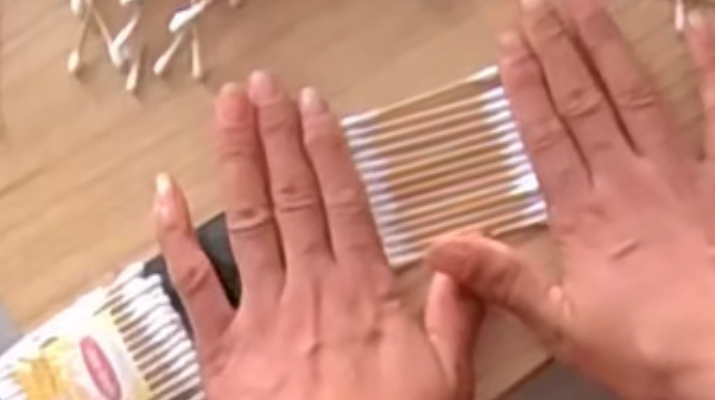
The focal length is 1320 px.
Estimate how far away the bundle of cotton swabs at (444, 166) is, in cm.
54.4
